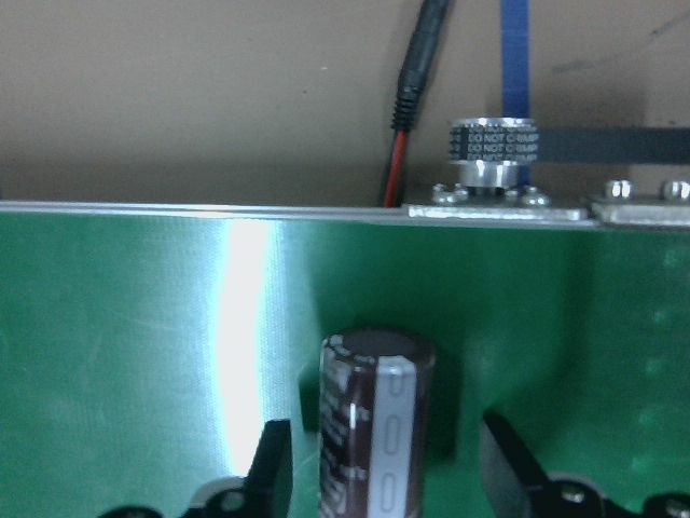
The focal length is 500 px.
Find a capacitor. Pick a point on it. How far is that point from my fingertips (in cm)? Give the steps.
Where the fingertips would meet: at (385, 443), depth ≈ 16.0 cm
Capacitor: at (374, 369), depth ≈ 12.3 cm
Forward = object depth − fingertip depth = 12.3 − 16.0 = -3.7 cm
Right of the fingertips ≈ -0.5 cm
Down from the fingertips ≈ -3.2 cm
Total distance = √(forward² + right² + down²) = √((-3.7)² + (-0.5)² + (-3.2)²) = 4.9 cm
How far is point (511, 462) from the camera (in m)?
0.125
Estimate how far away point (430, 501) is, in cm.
15.7
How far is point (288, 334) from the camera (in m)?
0.154
